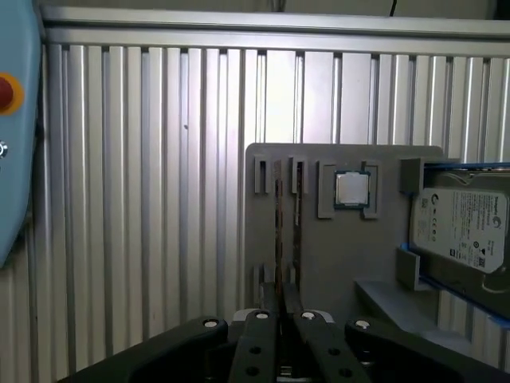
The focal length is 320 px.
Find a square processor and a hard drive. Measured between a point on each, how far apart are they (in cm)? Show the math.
Square processor: at (351, 183), depth ≈ 31.2 cm
Hard drive: at (459, 213), depth ≈ 25.2 cm
Difference across the image ≈ 7.4 cm
Depth difference = 31.2 - 25.2 = 6.0 cm
Total distance = √(difference across the image² + depth difference²) = √(7.4² + 6.0²) = 9.5 cm
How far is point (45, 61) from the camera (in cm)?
31.2
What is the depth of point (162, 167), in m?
0.322
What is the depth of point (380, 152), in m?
0.322
